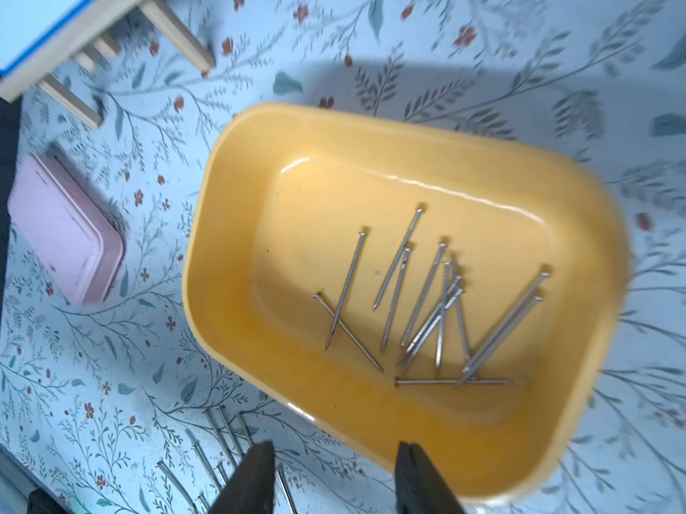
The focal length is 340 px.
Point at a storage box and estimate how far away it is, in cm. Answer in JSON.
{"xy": [231, 217], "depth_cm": 25.6}
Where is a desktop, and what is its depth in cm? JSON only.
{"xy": [657, 65], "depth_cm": 18.6}
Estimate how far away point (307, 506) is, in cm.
28.1
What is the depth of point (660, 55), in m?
0.185
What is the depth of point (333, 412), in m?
0.216
